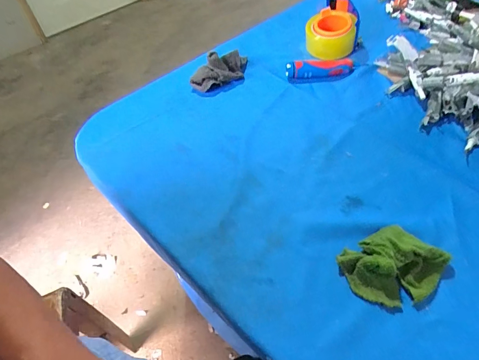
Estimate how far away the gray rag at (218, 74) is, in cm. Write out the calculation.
Edges: (189, 80), (247, 58)
Physical size ≈ 12.1 cm
Size in the image = √((247 - 189)² + (80 - 58)²) = 62 px
Focal length ≈ 320 px
Distance from the camera = focal length · physical size / size in the image = 320 · 12.1 / 62 = 62.5 cm
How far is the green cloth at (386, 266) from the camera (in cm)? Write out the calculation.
Edges: (344, 249), (430, 295)
Physical size ≈ 11.3 cm
Size in the image = √((430 - 344)² + (295 - 249)²) = 98 px
Distance from the camera = focal length · physical size / size in the image = 320 · 11.3 / 98 = 36.9 cm
